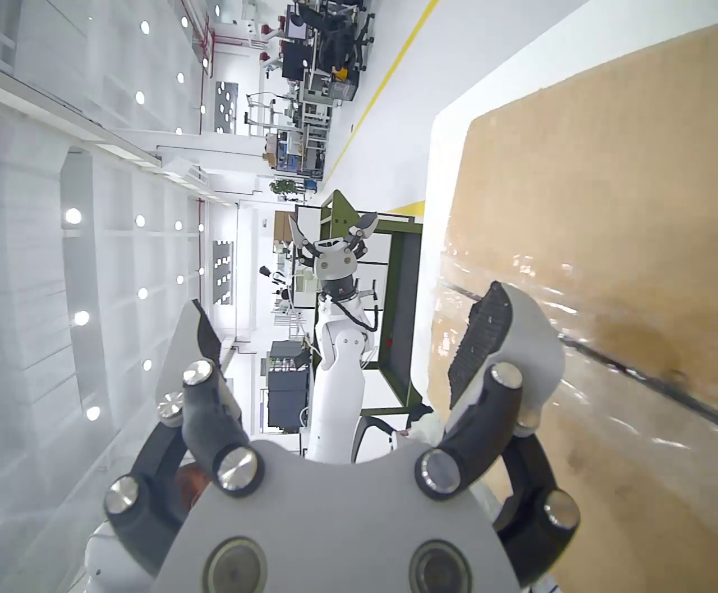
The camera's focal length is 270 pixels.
> Find the real distance, not the image one, between the box at x=588, y=214 and the point at x=168, y=291. Reply in plain English.
Going straight from the box at x=588, y=214 to the point at x=168, y=291 covers 666.9 centimetres.
> Find the real distance, not the image one, between the point at x=576, y=476 and the point at x=616, y=301. Reply in plain English.
Going straight from the point at x=576, y=476 to the point at x=616, y=301 covers 8.0 centimetres.
> Find the real distance, not the image one, between the point at x=123, y=302 and the point at x=161, y=437. Reply in plain English.
Going straight from the point at x=123, y=302 to the point at x=161, y=437 covers 574.2 centimetres.
> Find the real distance, not the image one, between the point at x=405, y=46 and the point at x=261, y=347. Reply in plain English.
Going straight from the point at x=405, y=46 to the point at x=261, y=347 covers 595.6 centimetres.
> So how far away from us is the box at x=588, y=214 in this picture? Reply in plain English.
From the viewpoint of this photo, the box at x=588, y=214 is 10.5 centimetres away.
